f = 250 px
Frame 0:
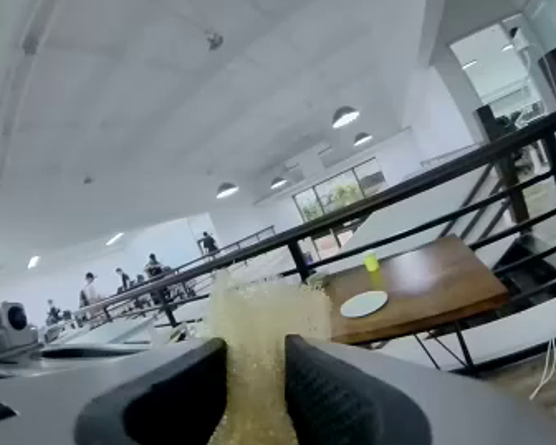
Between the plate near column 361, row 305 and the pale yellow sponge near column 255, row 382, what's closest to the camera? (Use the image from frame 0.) The pale yellow sponge.
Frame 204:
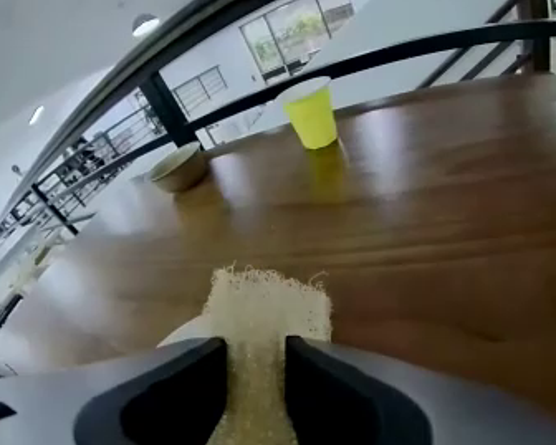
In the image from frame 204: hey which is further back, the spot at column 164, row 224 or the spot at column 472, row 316 The spot at column 164, row 224.
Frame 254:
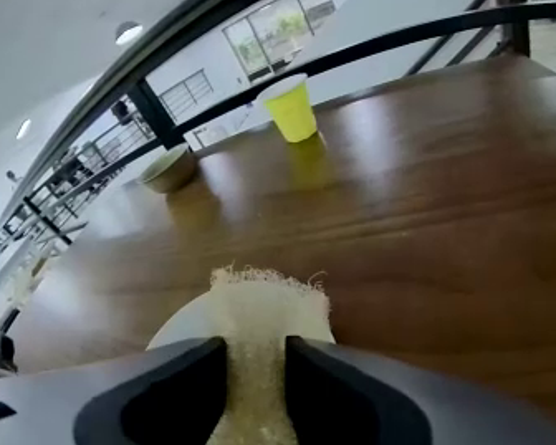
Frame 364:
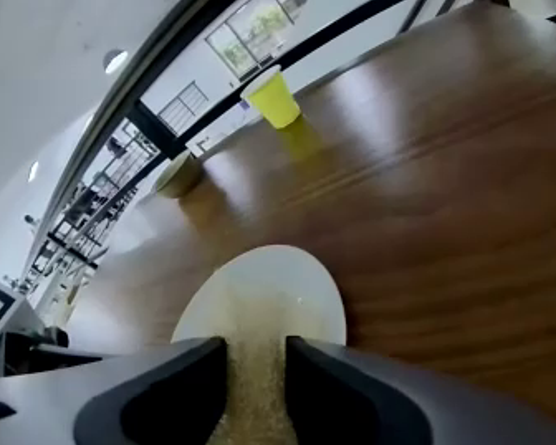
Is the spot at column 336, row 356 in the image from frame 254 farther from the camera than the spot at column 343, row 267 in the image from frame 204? No.
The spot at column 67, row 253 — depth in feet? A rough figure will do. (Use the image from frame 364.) Around 5 ft.
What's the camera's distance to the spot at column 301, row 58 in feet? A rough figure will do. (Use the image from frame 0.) Around 13 ft.
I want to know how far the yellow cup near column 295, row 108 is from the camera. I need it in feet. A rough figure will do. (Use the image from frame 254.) Around 1 ft.
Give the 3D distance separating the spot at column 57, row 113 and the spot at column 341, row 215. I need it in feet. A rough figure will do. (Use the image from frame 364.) Around 17 ft.
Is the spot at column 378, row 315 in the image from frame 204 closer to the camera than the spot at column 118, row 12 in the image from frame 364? Yes.
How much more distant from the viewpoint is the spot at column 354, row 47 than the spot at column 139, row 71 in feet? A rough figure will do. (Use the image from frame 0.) Around 4 ft.
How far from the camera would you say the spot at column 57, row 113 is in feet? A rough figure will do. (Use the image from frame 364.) Around 10 ft.
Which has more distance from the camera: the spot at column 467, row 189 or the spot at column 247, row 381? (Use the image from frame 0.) The spot at column 467, row 189.
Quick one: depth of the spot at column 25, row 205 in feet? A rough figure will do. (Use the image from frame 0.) Around 10 ft.
